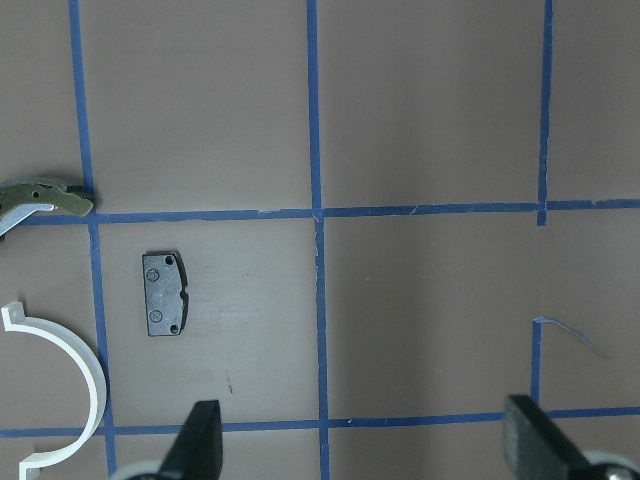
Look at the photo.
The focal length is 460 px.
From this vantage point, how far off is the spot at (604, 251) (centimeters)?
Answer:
That's 50.9 centimeters.
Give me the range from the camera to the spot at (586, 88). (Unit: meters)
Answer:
About 0.486 meters from the camera.
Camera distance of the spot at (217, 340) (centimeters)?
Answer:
51.1 centimeters or so.
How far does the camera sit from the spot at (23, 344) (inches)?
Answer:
The spot at (23, 344) sits about 19.9 inches away.
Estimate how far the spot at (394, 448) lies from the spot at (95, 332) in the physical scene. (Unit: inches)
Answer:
I'd say 14.2 inches.
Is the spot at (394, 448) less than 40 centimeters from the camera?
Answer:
No
